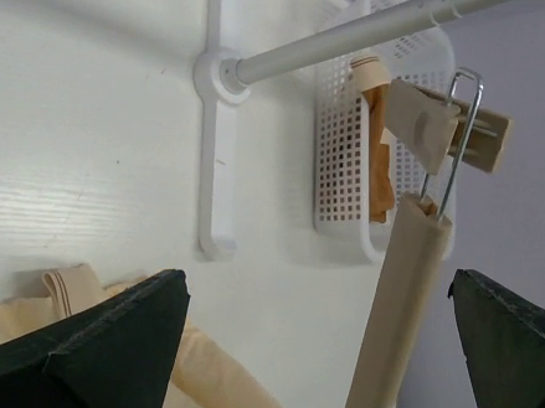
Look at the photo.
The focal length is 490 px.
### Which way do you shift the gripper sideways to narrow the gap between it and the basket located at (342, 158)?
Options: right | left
right

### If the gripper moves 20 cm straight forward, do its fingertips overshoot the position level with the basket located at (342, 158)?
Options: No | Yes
No

